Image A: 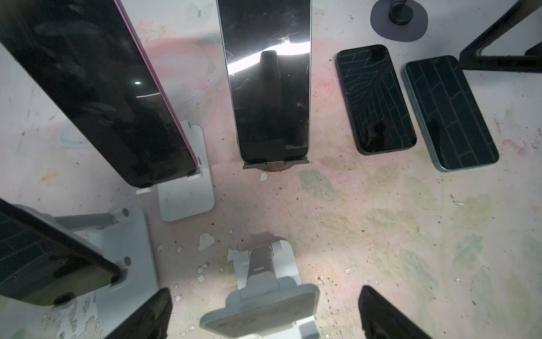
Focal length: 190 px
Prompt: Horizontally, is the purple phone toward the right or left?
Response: Left

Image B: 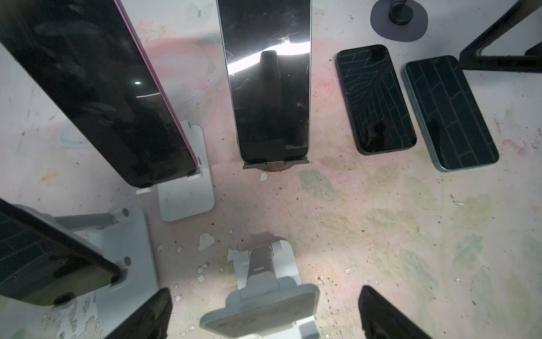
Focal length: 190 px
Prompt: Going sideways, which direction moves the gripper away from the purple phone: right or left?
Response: Right

